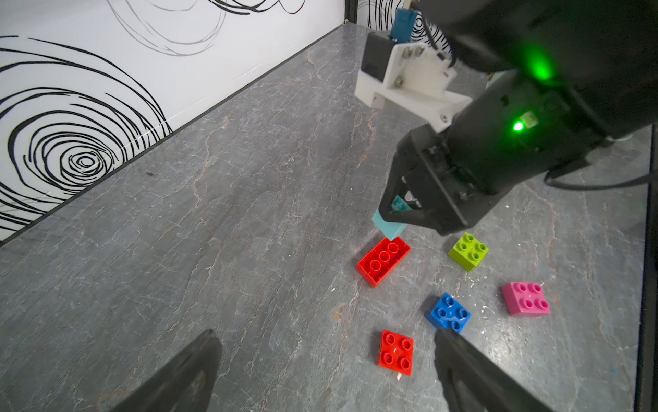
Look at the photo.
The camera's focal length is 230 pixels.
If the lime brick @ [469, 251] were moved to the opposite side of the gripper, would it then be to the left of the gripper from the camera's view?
yes
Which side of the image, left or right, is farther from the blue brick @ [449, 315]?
left
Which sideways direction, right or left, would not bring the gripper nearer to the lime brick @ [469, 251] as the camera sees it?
left
